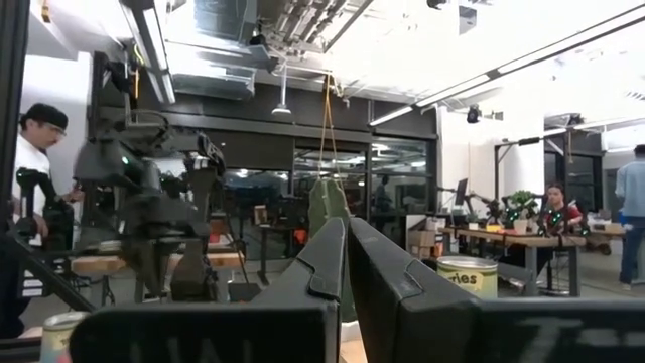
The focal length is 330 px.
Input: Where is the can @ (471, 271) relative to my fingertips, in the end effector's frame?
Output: Right: 15.7cm; down: 16.8cm; forward: 21.0cm.
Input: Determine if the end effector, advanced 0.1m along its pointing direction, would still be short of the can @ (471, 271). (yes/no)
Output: Yes.
